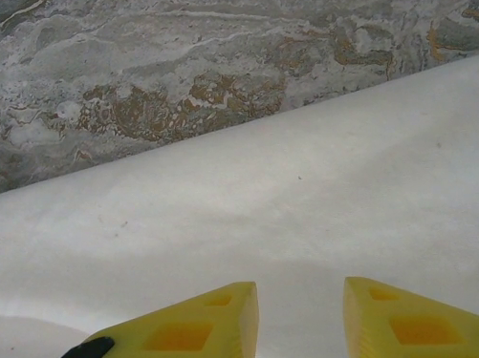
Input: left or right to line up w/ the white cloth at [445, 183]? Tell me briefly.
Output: I'd say right.
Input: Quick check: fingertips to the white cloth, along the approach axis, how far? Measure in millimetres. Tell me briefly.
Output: I'd say 63 mm.
